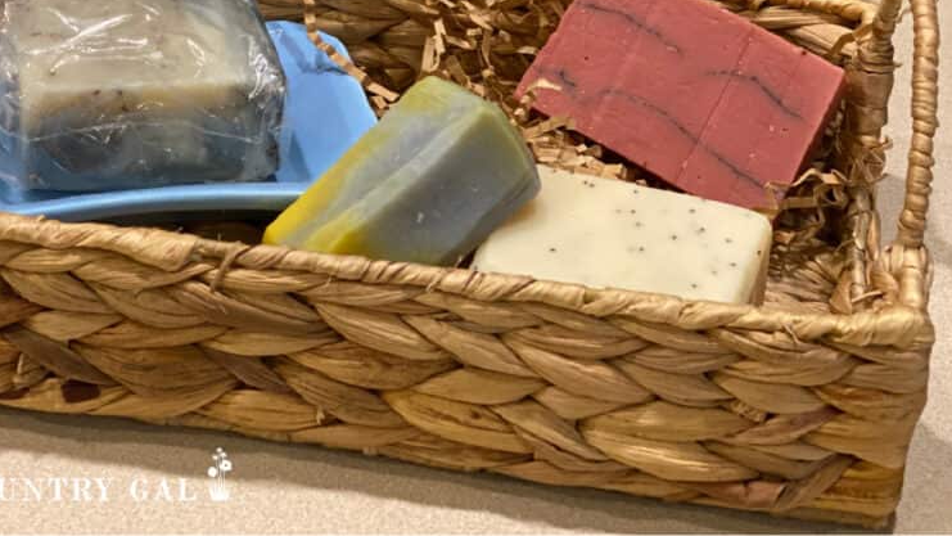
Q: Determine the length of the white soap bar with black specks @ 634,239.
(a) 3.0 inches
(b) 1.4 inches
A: a
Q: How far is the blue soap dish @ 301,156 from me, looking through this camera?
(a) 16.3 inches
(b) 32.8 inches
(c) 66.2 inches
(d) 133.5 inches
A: b
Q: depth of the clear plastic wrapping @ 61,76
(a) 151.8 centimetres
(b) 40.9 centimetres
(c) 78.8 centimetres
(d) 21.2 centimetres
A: c
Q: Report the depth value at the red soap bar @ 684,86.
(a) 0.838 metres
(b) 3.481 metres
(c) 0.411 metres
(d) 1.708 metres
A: a
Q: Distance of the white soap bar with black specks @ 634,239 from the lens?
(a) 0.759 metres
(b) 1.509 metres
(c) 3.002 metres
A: a
